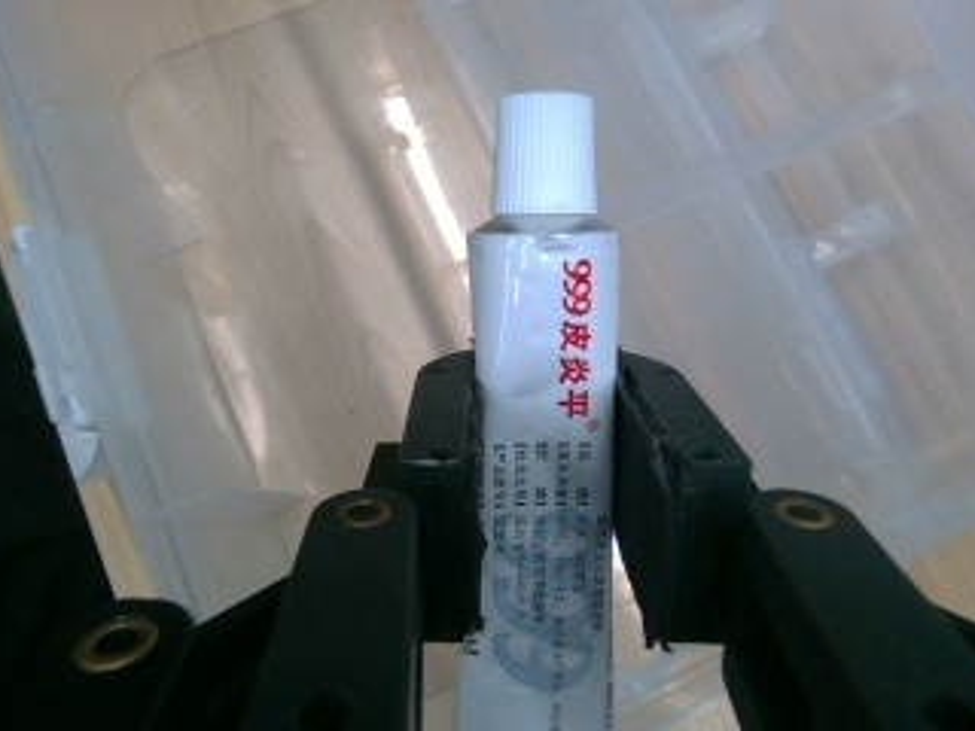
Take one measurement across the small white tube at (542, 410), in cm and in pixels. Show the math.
True size ≈ 1.8 cm
Edge pixels: (487, 410), (612, 412)
Size in pixels = √((612 − 487)² + (412 − 410)²) = 125 px
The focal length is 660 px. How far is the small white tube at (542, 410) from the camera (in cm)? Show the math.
Depth = focal length × true size / size in pixels = 660 × 1.8 / 125 = 9.5 cm
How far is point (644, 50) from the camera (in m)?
0.30
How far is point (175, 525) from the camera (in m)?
0.26
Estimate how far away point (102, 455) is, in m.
0.18
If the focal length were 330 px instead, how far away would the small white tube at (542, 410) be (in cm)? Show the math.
Depth = focal length × true size / size in pixels = 330 × 1.8 / 125 = 4.8 cm
